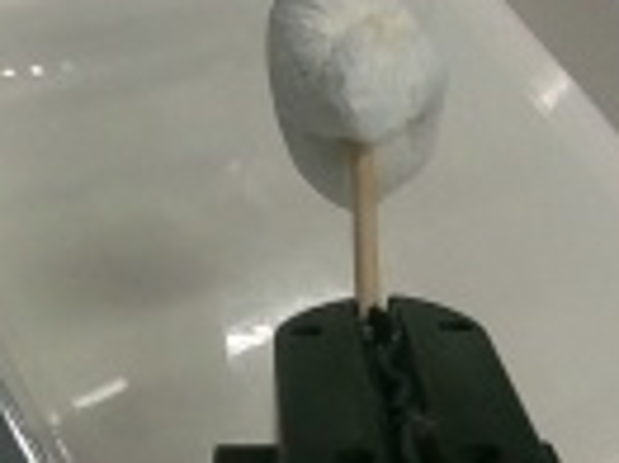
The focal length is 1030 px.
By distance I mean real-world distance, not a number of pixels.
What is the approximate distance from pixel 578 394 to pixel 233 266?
63 mm

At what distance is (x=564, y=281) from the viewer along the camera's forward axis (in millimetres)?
190

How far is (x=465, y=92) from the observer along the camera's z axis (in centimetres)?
21.3

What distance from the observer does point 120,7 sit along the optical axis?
0.198 metres

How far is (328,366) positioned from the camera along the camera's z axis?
0.094 m

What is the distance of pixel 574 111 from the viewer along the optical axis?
218 mm

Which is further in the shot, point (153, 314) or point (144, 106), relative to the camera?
point (144, 106)

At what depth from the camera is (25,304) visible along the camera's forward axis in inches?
6.08

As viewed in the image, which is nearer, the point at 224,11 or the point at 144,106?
the point at 144,106

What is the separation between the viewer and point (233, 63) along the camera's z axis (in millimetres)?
198

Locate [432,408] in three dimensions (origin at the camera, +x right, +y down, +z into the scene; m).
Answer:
(0.010, 0.015, 0.084)

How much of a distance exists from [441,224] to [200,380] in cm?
5.8

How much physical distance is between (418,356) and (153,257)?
3.25 inches

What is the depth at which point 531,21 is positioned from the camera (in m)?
0.228

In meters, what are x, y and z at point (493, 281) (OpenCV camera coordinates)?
(0.033, 0.009, 0.184)

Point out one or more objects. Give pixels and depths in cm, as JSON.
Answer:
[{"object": "marshmallow skewer", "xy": [347, 2], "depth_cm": 9.9}]

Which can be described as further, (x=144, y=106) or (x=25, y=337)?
(x=144, y=106)

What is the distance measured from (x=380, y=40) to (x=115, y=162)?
0.286 feet
